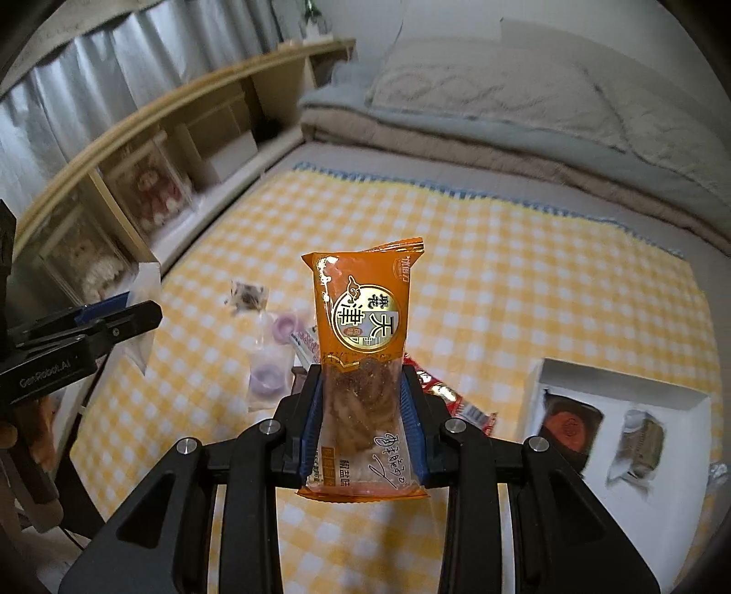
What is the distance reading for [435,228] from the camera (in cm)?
42.7

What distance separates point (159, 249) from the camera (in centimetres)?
48.8

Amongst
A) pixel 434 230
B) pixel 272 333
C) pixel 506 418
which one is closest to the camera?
pixel 506 418

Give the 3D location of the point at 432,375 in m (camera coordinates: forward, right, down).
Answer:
(0.289, 0.077, 0.080)

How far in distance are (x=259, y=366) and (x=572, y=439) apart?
1.149 ft

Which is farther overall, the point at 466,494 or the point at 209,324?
the point at 209,324

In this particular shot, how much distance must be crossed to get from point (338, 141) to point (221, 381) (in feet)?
2.232

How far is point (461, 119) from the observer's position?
538 millimetres

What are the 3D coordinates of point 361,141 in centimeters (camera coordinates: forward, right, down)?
(65.8, 0.2, -41.9)

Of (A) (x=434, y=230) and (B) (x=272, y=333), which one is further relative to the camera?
(A) (x=434, y=230)

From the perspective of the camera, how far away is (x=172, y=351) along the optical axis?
34.2cm

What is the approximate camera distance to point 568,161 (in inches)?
17.87

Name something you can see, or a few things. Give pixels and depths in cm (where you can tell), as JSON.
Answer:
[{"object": "orange snack packet", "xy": [363, 320], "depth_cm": 11.5}, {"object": "white box", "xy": [617, 379]}, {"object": "small brown-and-white packet", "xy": [247, 294], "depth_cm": 38.7}, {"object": "white packet", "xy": [304, 340], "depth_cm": 31.9}, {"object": "wooden shelf", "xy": [142, 125]}]

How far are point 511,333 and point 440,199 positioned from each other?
279mm

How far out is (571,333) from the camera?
0.918 ft

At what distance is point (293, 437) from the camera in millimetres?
74

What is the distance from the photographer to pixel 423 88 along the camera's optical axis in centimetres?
56.4

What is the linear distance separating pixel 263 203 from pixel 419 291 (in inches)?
14.36
